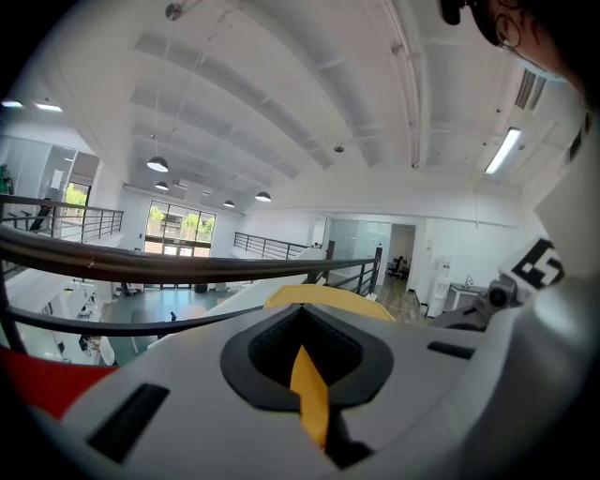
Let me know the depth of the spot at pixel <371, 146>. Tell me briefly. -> 3.12 m or so.
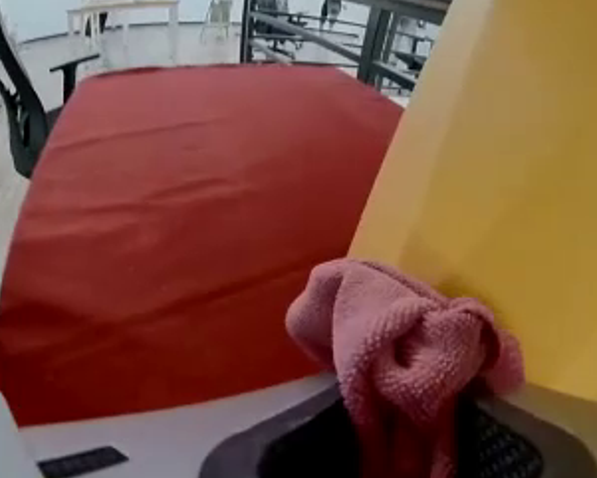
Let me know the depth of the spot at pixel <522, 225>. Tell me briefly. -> 0.07 m or so.
